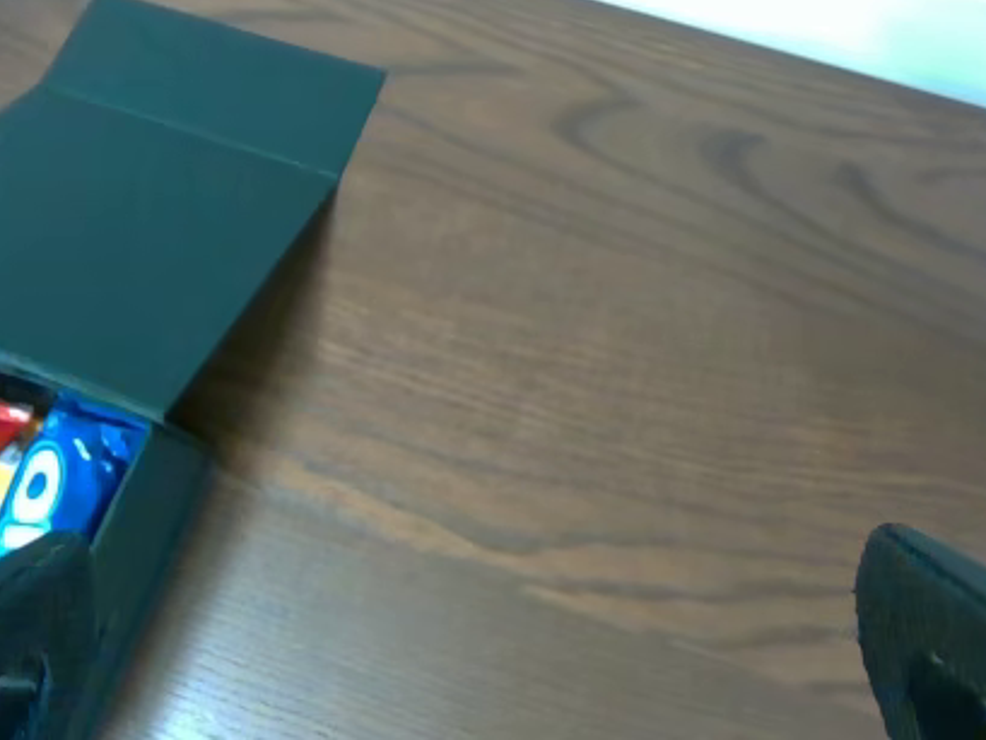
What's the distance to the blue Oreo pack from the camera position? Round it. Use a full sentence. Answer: Seen from the camera, the blue Oreo pack lies at a depth of 33cm.
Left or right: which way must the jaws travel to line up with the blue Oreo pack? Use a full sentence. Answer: With respect to the fingers, the blue Oreo pack is located on the left.
